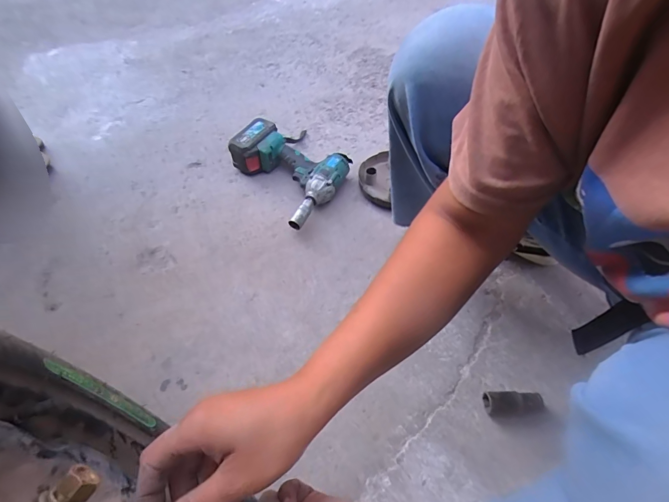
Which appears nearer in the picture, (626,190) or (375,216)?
(626,190)

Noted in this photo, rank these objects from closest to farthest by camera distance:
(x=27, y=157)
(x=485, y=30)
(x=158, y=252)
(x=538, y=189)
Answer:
(x=538, y=189), (x=485, y=30), (x=158, y=252), (x=27, y=157)

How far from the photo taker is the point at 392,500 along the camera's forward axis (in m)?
0.44

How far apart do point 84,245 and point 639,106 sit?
2.624 feet

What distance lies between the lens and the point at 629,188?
0.19m

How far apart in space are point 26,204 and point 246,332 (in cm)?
52.5

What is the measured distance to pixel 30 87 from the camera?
0.93 meters

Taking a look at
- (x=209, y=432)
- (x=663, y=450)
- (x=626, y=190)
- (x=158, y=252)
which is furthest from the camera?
(x=158, y=252)

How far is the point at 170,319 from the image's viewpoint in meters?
0.57

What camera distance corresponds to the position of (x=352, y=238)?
678 mm

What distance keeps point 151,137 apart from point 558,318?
956 millimetres

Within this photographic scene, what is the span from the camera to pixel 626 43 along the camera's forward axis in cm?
16.8

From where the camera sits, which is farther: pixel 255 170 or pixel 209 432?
pixel 255 170

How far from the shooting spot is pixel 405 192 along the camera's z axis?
1.758ft

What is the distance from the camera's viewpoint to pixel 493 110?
0.24m

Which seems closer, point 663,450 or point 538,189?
point 663,450

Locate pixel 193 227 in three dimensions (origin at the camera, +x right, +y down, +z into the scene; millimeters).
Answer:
(-279, -47, 687)

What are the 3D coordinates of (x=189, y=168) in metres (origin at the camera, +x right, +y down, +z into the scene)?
(-0.332, -0.190, 0.795)

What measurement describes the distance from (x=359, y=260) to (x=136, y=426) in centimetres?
42.0

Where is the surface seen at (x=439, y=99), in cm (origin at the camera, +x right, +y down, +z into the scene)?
(10.1, -14.6, 33.4)

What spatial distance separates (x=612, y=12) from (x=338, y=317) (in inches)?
19.24

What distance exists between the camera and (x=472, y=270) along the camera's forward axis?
309mm

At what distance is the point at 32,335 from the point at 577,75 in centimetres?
75.4
